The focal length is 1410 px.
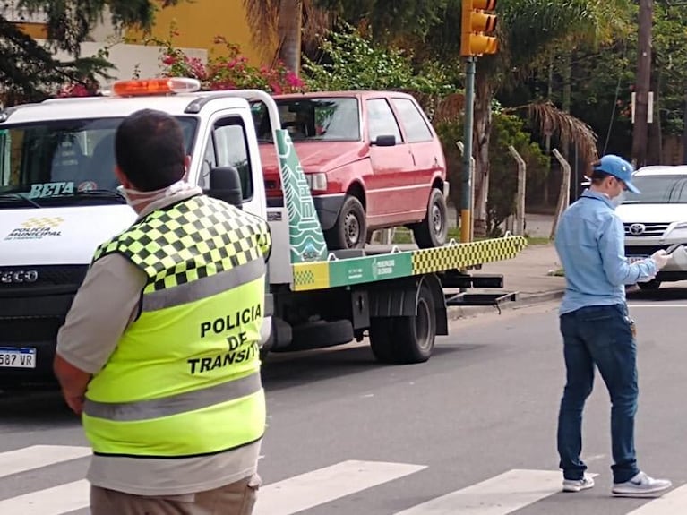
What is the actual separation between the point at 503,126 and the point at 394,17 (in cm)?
1234

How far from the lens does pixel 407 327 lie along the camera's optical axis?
12875 mm

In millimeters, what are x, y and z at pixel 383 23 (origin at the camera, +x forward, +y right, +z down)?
(16828, 481, -2792)

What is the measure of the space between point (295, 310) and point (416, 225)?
2771mm

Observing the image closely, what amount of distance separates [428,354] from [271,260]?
278 cm

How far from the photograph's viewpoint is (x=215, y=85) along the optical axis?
57.5 feet

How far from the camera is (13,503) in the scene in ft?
24.6

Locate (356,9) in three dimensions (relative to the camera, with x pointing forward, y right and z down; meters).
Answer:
(16.45, 0.15, -2.90)

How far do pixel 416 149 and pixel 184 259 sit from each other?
34.6 ft

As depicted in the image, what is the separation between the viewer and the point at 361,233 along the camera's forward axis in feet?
42.7

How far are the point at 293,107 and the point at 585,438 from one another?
505 cm

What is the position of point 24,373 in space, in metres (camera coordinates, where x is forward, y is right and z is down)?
(9.73, -2.20, 0.80)

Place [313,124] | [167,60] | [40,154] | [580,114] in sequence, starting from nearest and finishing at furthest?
[40,154] < [313,124] < [167,60] < [580,114]

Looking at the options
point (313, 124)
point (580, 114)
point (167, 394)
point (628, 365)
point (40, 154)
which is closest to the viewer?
point (167, 394)

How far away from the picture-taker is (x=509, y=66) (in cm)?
2581

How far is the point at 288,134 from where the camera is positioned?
12.1m

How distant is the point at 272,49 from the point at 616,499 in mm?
18578

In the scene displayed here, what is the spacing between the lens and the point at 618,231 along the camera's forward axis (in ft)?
24.4

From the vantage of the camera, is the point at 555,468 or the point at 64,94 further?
the point at 64,94

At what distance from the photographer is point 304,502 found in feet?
24.4

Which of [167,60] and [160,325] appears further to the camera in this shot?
[167,60]

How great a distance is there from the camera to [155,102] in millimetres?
10969

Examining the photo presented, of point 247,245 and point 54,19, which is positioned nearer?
point 247,245
